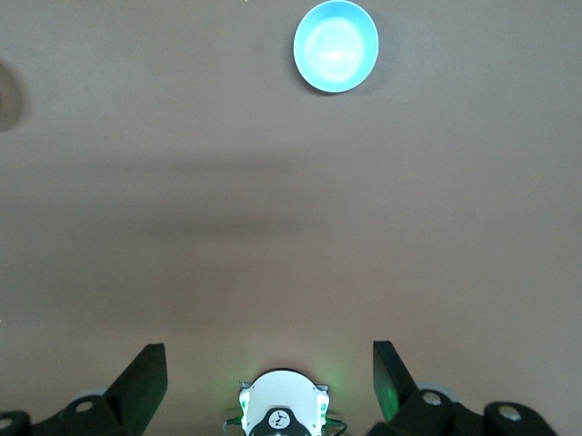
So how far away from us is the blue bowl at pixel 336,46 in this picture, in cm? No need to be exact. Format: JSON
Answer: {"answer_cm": 54}
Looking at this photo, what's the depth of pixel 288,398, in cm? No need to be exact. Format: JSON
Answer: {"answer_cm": 67}
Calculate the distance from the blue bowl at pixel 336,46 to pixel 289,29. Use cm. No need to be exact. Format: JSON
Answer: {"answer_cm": 8}
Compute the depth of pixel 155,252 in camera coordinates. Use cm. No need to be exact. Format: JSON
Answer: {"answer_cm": 66}
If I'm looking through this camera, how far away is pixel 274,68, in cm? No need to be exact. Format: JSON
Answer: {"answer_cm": 55}
